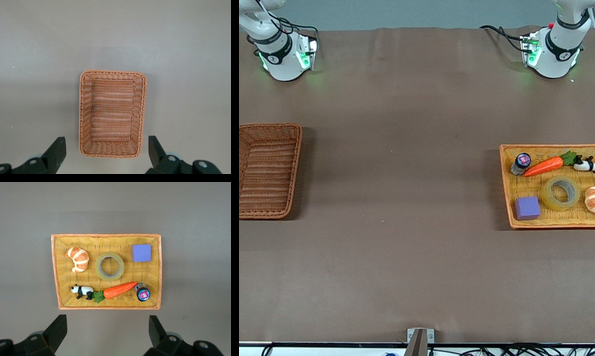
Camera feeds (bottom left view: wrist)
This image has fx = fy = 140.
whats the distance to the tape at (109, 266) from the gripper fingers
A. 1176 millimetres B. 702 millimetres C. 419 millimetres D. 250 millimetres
C
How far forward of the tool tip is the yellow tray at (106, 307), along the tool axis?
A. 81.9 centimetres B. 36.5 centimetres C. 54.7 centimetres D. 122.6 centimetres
B
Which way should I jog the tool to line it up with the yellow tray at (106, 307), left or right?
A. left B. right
A
